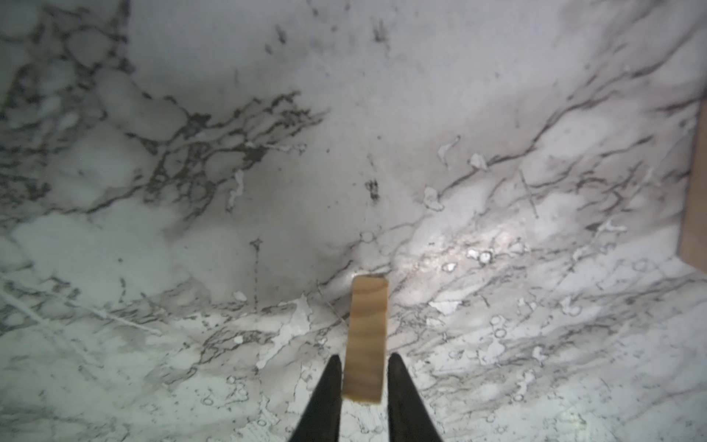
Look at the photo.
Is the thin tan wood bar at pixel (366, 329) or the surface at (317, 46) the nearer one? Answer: The surface at (317, 46)
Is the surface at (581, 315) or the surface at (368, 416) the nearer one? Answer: The surface at (581, 315)
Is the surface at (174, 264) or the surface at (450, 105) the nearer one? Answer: The surface at (450, 105)
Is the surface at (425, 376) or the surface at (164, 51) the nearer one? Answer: The surface at (164, 51)
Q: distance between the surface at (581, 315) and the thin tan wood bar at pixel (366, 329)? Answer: 9.8cm
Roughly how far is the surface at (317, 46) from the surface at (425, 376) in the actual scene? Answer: 13.8cm
